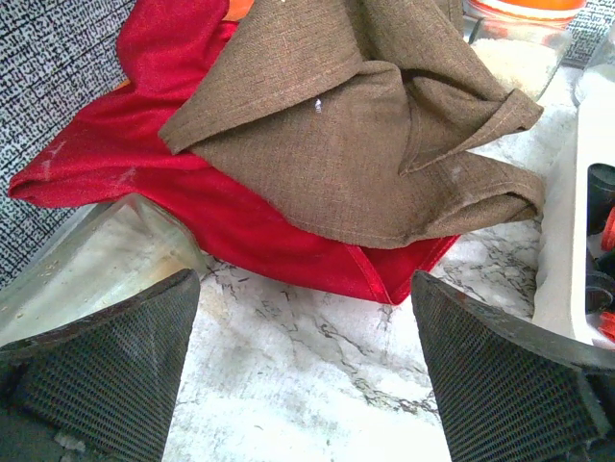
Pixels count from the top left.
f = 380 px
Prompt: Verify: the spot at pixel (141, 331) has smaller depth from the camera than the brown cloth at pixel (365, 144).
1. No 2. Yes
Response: 2

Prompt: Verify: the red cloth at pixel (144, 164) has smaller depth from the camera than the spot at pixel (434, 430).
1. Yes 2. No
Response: 2

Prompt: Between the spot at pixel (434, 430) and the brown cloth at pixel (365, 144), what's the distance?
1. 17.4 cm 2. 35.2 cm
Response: 1

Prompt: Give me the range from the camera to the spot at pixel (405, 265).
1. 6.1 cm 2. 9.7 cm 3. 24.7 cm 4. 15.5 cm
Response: 3

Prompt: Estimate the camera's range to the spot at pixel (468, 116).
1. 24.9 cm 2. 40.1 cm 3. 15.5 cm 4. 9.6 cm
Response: 1

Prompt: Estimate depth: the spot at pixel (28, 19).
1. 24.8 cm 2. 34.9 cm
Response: 1

